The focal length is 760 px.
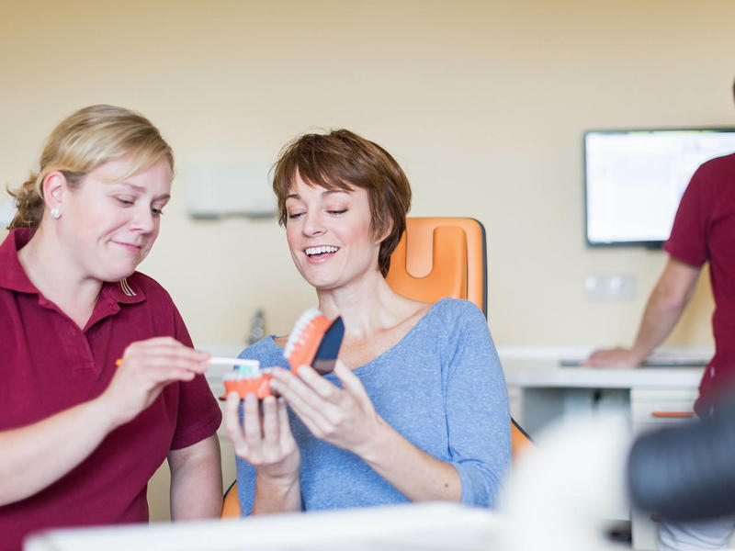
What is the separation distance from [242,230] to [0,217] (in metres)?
0.89

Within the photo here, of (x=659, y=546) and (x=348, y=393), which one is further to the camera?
(x=659, y=546)

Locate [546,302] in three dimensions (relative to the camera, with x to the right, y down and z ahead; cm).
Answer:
(68, 10, 291)

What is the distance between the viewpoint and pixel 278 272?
300cm

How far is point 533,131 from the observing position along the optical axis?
9.57 feet

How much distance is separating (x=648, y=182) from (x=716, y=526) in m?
1.34

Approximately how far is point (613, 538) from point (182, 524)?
8.59 feet

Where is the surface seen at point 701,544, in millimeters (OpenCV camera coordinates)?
(889, 715, 2025)

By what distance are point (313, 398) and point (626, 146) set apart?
2129 mm

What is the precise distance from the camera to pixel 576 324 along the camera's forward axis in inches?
115

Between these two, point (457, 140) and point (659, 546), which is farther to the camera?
point (457, 140)

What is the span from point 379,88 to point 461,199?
0.54 metres

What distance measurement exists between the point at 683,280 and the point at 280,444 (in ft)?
4.82

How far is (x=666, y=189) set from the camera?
2.80 metres

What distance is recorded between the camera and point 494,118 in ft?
9.64

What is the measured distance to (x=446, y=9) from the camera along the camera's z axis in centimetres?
295

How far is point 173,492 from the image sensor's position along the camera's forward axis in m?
1.46

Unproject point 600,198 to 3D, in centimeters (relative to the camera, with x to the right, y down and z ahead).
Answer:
(87, -29, 284)

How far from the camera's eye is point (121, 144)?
4.13 feet

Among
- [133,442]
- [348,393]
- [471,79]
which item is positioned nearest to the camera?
[348,393]

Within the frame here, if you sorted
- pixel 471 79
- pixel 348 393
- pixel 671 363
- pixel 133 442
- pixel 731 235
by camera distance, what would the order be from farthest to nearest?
pixel 471 79 → pixel 671 363 → pixel 731 235 → pixel 133 442 → pixel 348 393

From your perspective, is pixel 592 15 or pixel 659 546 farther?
pixel 592 15

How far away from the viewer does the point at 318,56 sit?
3.01 m
